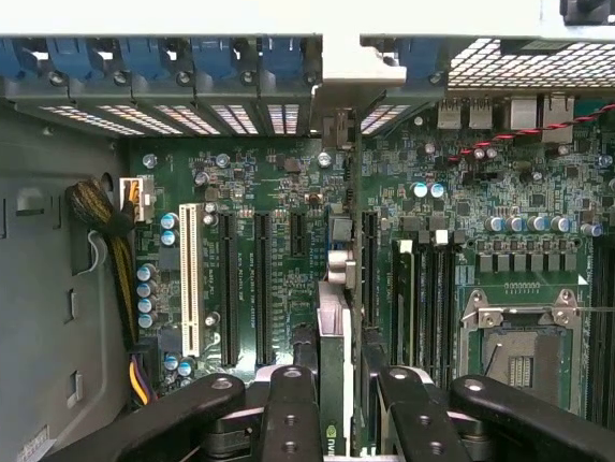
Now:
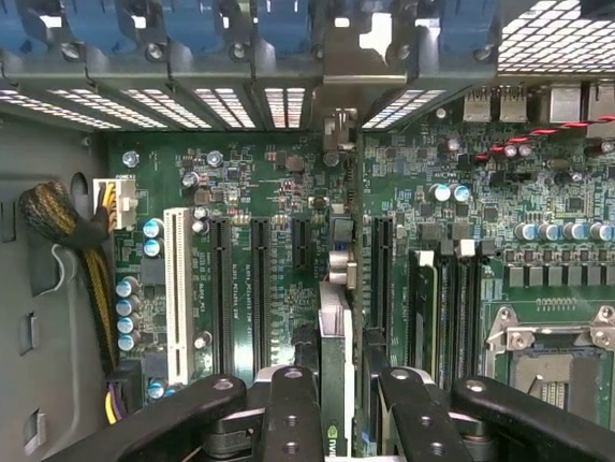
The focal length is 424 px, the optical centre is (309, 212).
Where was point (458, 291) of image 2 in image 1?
[435, 276]
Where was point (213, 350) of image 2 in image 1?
[221, 328]
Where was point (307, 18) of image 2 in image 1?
[299, 53]
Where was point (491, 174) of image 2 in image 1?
[463, 174]
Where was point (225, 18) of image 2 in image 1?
[237, 53]
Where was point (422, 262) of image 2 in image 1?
[402, 250]
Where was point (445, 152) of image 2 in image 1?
[423, 154]
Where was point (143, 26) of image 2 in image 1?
[174, 58]
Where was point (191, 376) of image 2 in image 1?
[202, 351]
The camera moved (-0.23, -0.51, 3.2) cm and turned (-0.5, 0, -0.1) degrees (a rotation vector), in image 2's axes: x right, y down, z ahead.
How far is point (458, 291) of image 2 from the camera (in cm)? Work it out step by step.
In image 1: (435, 276)
Lens distortion: small
Corrected for the turn = (435, 276) rotated by (0.5, 0, 0.1) degrees = (435, 272)
Parallax in x = 435 - 458 = -23 px
Pixels from centre = 435 - 309 = 126 px
Depth = (focal length * move right - pixels from centre * move ahead) / parallax = (424 * (-0.23) - 126 * 3.2) / (-23) = (-97.52 - 403.2) / (-23) = -500.72 / (-23) = 21.8 cm
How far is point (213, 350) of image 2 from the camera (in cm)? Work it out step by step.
In image 1: (221, 328)
Lens distortion: small
Corrected for the turn = (221, 328) rotated by (0.5, 0, 0.1) degrees = (221, 324)
Parallax in y = 324 - 350 = -26 px
Pixels from centre = 324 - 212 = 112 px
Depth = (focal length * move down - pixels from centre * move ahead) / parallax = (424 * (-0.51) - 112 * 3.2) / (-26) = (-216.24 - 358.4) / (-26) = -574.64 / (-26) = 22.1 cm
